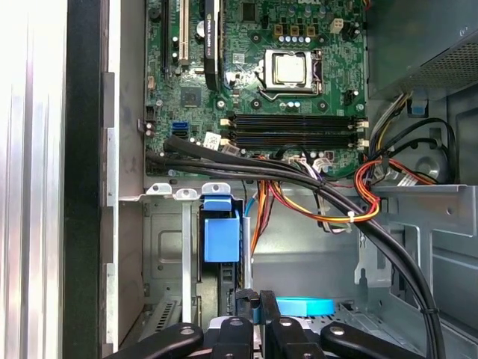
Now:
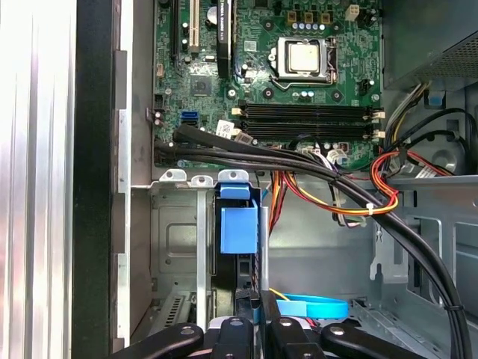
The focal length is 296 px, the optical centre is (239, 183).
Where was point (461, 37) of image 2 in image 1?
[435, 53]
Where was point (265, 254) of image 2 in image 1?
[248, 262]
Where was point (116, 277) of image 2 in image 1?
[105, 286]
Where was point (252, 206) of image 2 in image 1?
[234, 216]
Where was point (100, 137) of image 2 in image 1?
[89, 155]
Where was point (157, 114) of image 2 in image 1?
[149, 125]
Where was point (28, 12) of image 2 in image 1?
[23, 26]
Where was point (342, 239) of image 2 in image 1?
[330, 244]
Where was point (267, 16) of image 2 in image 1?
[254, 29]
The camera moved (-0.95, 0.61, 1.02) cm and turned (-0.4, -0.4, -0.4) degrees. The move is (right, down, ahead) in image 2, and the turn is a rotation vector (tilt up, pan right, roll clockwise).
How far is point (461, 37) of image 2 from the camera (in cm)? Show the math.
Match in image 1: (435, 53)
Lens distortion: small
Corrected for the turn = (435, 53) rotated by (0.4, 0.4, 0.4) degrees = (440, 51)
Disparity in x = 440 - 461 = -21 px
Pixels from centre = 440 - 239 = 201 px
Depth = (focal length · move right - pixels from centre · move ahead) / disparity = (296 · (-0.95) - 201 · 1.02) / (-21) = (-281.2 - 205.02) / (-21) = -486.22 / (-21) = 23.2 cm
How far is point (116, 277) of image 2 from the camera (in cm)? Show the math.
Match in image 1: (105, 286)
Lens distortion: small
Corrected for the turn = (105, 286) rotated by (0.4, 0.4, 0.4) degrees = (107, 282)
Disparity in x = 107 - 116 = -9 px, too small to triangulate
Estimated depth ≈ 15.4 cm
